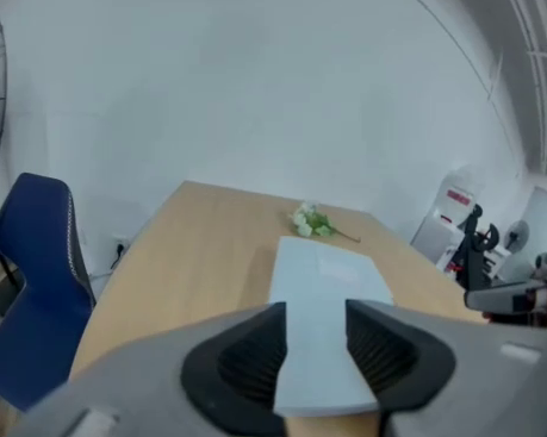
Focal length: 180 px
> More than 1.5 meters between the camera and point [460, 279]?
No
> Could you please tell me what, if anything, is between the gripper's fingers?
A flat, pale blue-white object
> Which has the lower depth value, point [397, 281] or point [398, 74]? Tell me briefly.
Point [397, 281] is nearer the lens.
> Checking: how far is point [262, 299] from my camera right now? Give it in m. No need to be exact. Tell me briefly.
0.32 meters or so.
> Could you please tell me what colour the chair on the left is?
The chair on the left is dark blue.
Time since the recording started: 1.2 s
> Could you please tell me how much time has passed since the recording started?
1.2 s
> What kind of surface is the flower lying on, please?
It is lying on a light wooden-looking table.
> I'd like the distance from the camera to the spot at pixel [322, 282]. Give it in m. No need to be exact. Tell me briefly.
It's 0.30 meters away.
